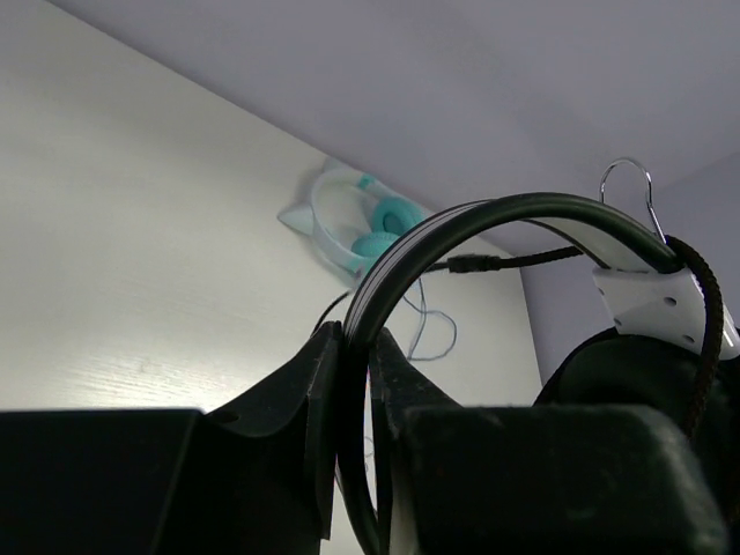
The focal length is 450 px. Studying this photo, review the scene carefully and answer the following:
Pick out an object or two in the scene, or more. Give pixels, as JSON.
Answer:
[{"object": "headband", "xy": [463, 237]}]

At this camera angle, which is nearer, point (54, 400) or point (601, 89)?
point (54, 400)

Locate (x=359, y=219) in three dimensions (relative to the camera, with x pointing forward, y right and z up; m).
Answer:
(0.707, -0.022, 0.101)

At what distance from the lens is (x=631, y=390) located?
170 mm

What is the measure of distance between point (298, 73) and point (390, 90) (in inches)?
4.97

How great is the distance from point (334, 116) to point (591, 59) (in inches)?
14.05

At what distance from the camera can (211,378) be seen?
462 mm

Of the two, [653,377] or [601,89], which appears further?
[601,89]

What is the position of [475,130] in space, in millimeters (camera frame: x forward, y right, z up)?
(696, 158, 238)

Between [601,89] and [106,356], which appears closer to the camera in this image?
[106,356]

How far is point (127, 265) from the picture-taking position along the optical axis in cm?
45.0

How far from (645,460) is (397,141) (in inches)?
28.39

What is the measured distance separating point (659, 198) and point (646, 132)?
16.6 centimetres

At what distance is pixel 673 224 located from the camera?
0.788 meters

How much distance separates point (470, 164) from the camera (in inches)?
30.02

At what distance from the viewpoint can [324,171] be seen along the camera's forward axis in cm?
69.4

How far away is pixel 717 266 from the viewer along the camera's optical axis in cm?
71.8

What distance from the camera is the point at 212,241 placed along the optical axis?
52.3cm
